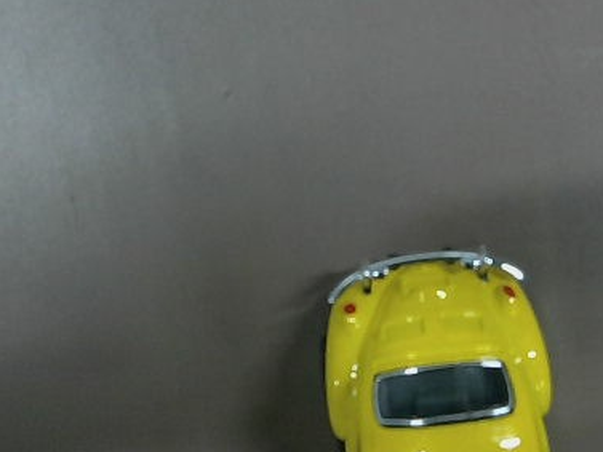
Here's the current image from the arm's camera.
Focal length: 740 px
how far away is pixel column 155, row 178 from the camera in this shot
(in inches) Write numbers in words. Seven inches
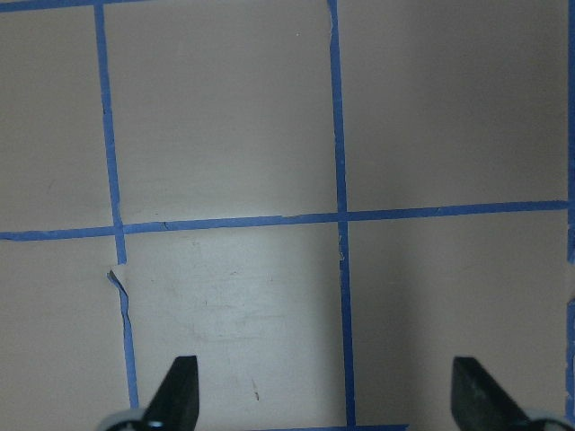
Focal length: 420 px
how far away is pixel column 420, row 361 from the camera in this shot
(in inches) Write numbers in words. Eighteen inches
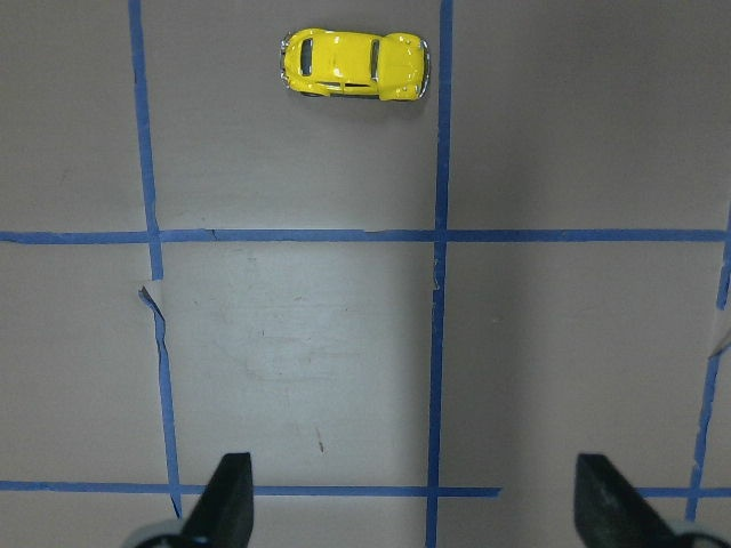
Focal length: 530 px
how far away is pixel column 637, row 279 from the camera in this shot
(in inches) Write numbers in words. Eighteen inches
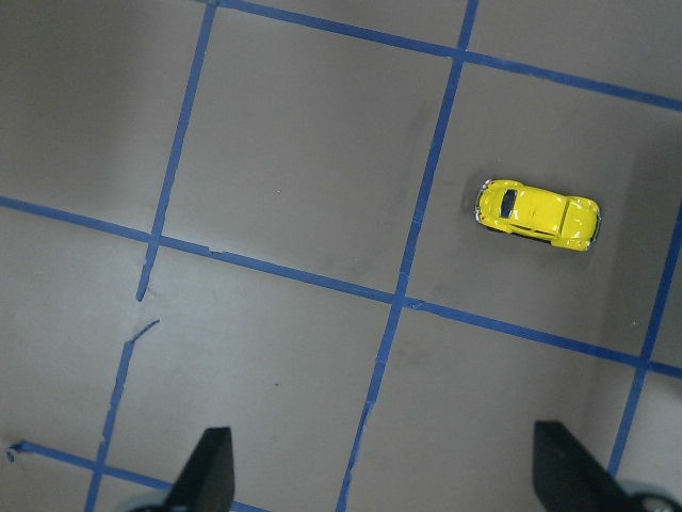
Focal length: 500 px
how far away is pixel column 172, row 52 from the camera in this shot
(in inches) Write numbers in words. Nineteen inches
